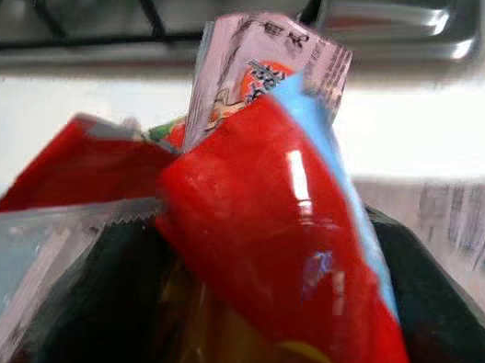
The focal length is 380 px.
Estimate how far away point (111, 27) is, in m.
0.27
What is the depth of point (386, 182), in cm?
15.3
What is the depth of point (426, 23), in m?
0.17
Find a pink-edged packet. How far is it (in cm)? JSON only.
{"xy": [275, 52], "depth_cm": 8.8}
